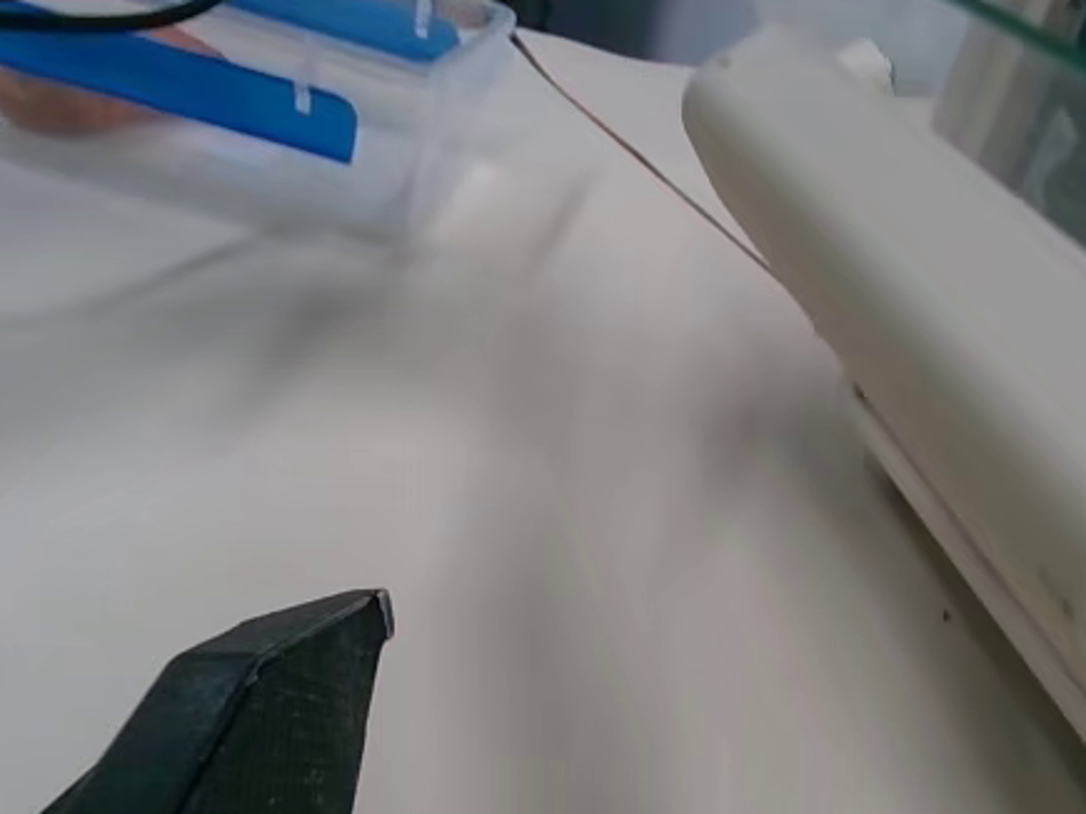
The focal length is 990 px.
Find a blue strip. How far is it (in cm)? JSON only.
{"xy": [185, 83], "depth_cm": 30.2}
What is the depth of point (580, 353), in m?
0.343
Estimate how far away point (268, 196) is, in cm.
38.2
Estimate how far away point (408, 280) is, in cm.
35.8
